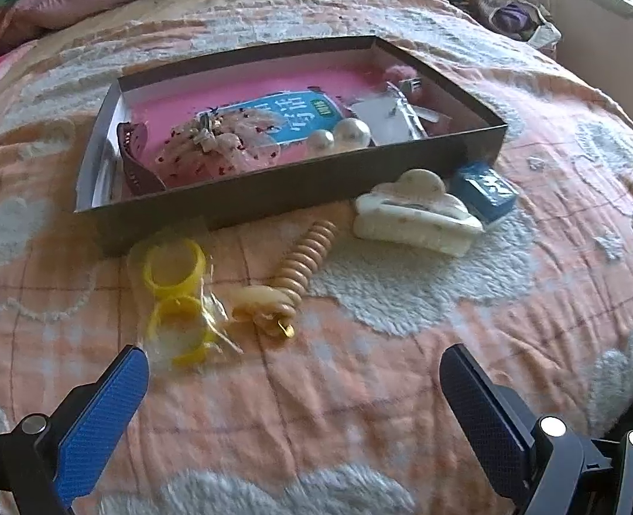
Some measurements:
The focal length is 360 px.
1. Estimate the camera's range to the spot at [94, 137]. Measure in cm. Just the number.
22.6
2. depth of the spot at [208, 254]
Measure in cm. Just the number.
19.6
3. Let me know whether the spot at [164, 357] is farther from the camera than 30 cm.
No.
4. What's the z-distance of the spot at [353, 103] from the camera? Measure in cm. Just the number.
27.5
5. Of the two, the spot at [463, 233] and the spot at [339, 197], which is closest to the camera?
spot at [463, 233]
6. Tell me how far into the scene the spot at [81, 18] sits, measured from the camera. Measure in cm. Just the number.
84.5
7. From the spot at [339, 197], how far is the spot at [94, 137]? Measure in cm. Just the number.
19.0
